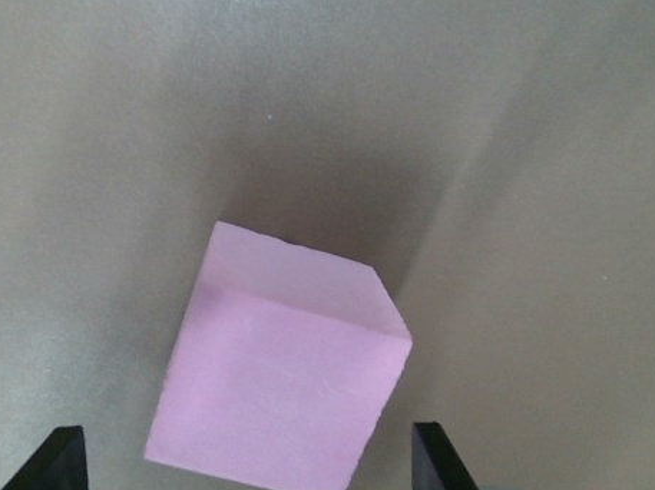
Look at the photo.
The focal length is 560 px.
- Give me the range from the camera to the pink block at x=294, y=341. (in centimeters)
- 15.2 cm.
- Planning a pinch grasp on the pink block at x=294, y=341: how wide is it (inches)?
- 2.4 in.
